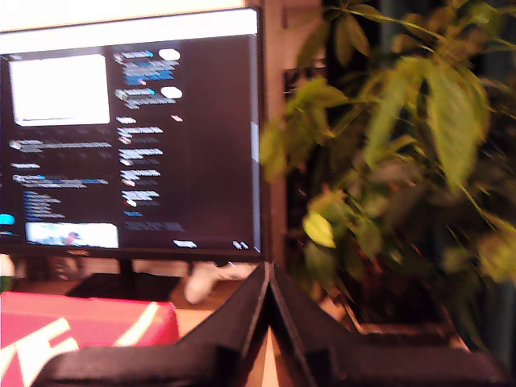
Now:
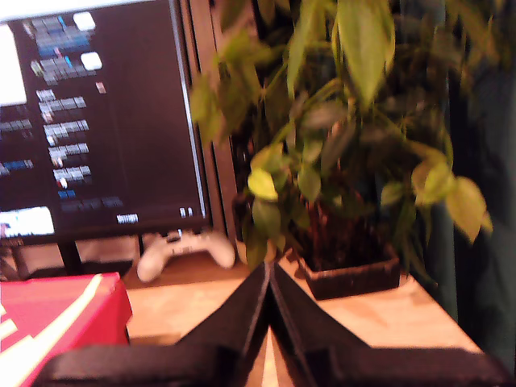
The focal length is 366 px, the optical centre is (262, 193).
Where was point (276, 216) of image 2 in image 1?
[328, 262]
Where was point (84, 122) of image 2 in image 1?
[158, 150]
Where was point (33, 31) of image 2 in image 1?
[123, 61]
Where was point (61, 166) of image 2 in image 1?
[131, 188]
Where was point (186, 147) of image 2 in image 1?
[249, 184]
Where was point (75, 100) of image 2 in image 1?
[152, 129]
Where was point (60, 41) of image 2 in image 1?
[146, 73]
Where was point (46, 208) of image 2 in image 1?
[113, 225]
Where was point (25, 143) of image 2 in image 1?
[102, 163]
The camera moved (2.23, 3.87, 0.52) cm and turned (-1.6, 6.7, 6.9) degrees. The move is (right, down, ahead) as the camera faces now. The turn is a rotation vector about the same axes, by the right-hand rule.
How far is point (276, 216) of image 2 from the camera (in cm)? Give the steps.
In image 1: (328, 262)
Lens distortion: small
With the camera's turn undone = (328, 262) rotated by (1.6, -6.7, -6.9) degrees = (291, 245)
Disparity in y = 245 - 216 = 29 px
Pixels from centre = 245 - 193 = 52 px
Depth = (focal length · move down - pixels from centre · move ahead) / disparity = (366 · 3.87 - 52 · 0.52) / 29 = (1416.42 - 27.04) / 29 = 1389.38 / 29 = 47.9 cm
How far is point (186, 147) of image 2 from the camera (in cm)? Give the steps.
In image 1: (249, 184)
Lens distortion: small
With the camera's turn undone = (249, 184) rotated by (1.6, -6.7, -6.9) degrees = (204, 178)
Disparity in y = 178 - 147 = 31 px
Pixels from centre = 178 - 193 = -15 px
Depth = (focal length · move down - pixels from centre · move ahead) / disparity = (366 · 3.87 - (-15) · 0.52) / 31 = (1416.42 - (-7.8)) / 31 = 1424.22 / 31 = 45.9 cm
